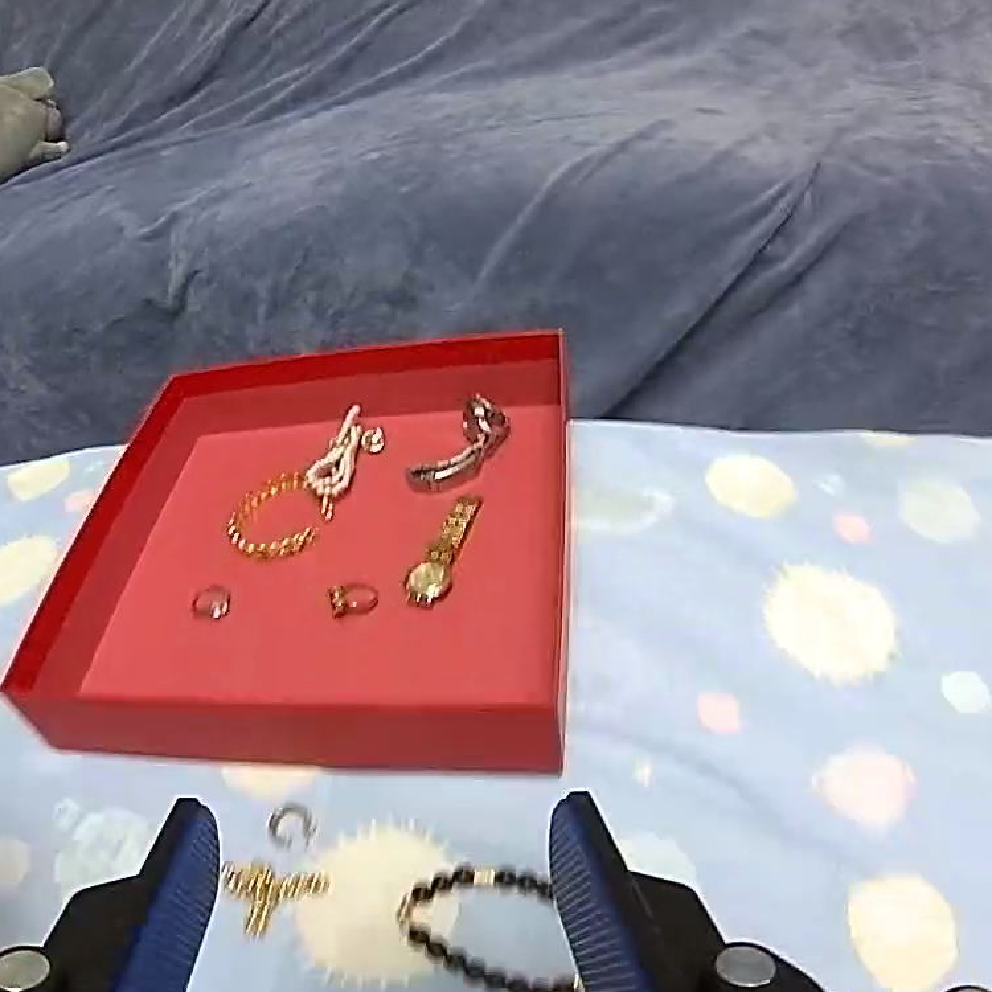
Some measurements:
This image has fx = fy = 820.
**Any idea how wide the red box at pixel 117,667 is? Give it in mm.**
It measures about 247 mm.

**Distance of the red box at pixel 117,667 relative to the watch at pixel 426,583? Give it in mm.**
Estimated: 160 mm.

